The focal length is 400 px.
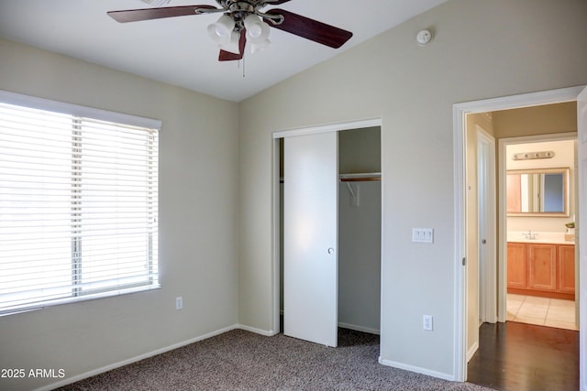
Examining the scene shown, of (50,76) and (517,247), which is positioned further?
(517,247)

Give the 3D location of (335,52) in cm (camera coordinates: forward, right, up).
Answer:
(357, 38, 129)

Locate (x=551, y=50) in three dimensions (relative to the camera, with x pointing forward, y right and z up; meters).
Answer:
(2.64, 1.72, 0.96)

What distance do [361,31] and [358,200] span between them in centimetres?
170

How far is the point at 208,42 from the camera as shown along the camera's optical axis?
3053mm

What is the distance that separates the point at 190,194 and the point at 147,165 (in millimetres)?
517

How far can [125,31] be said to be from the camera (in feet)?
9.04

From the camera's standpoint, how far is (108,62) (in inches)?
125

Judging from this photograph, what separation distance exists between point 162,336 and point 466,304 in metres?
2.63

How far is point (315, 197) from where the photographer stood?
12.7ft

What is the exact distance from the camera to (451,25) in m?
3.02

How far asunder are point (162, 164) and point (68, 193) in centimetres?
86

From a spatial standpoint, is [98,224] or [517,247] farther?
[517,247]

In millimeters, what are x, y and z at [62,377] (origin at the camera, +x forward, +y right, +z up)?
(2938, -1708, -1351)

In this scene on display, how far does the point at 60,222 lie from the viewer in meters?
2.96

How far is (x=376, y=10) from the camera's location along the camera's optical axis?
300 cm

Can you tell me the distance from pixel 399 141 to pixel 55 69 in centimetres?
271

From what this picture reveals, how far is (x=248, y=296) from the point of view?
430cm

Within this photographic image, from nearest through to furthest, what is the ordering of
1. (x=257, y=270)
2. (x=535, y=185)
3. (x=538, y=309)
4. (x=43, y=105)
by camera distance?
(x=43, y=105) → (x=257, y=270) → (x=538, y=309) → (x=535, y=185)

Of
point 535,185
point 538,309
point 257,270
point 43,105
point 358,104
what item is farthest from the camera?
point 535,185

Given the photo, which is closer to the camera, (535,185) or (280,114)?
(280,114)

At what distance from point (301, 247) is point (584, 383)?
7.83ft

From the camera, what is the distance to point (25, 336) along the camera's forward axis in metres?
2.76
